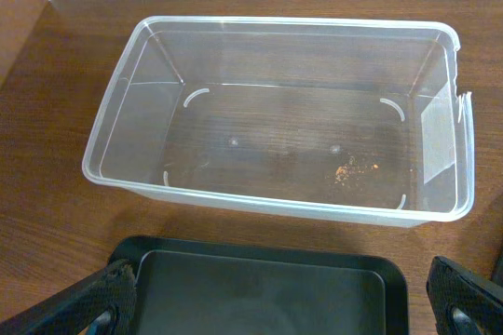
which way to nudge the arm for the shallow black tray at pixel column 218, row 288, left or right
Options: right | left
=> left
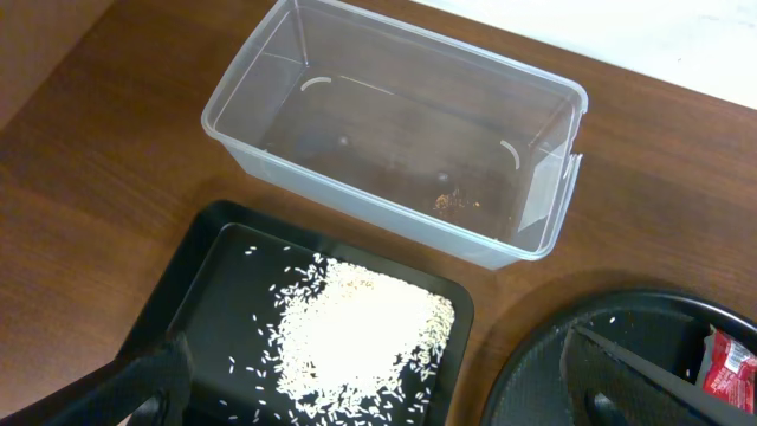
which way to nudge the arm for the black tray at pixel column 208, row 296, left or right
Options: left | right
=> left
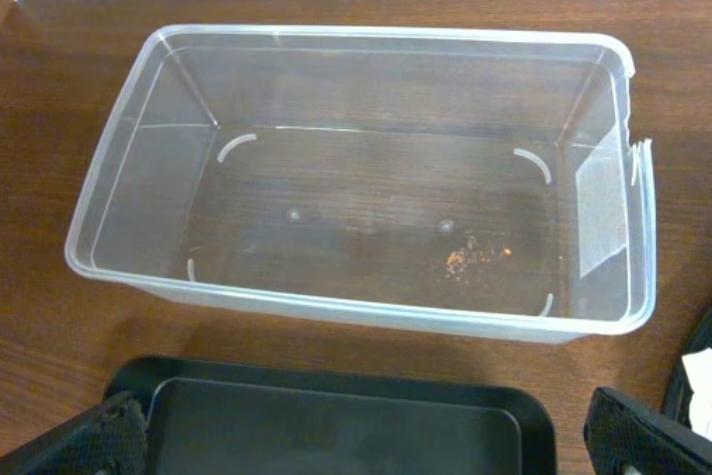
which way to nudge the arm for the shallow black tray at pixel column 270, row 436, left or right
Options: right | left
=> left
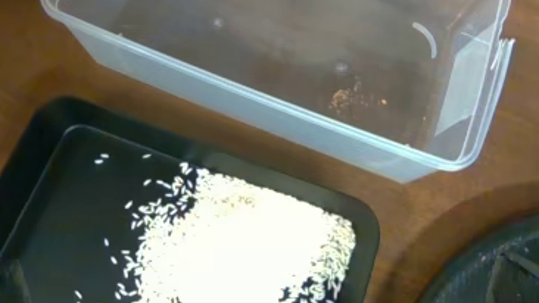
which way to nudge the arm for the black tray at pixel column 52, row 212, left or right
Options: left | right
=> left
